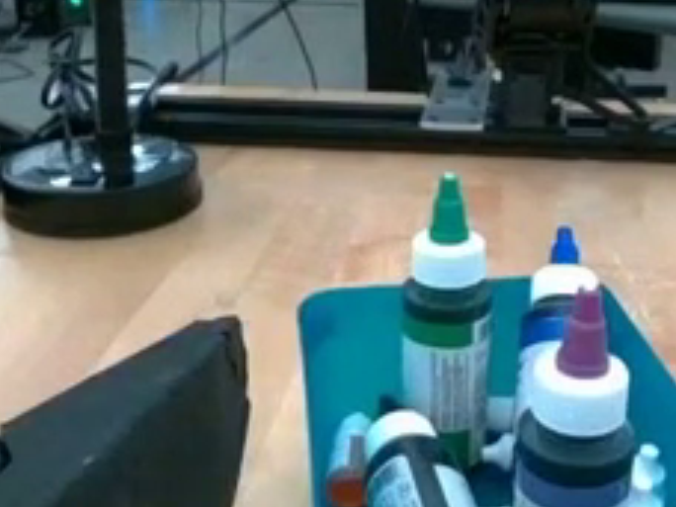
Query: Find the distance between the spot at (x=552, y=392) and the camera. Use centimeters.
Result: 25.4 centimeters
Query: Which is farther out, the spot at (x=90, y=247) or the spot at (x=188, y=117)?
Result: the spot at (x=188, y=117)
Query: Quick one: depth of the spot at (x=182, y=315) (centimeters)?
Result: 52.7 centimeters
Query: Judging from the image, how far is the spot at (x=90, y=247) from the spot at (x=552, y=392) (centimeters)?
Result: 41.5 centimeters
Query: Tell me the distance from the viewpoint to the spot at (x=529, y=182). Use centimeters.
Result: 69.8 centimeters
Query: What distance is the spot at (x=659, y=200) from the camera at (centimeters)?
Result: 66.0 centimeters
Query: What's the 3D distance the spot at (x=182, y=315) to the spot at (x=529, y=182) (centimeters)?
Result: 29.3 centimeters
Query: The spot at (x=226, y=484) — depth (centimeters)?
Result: 10.1 centimeters
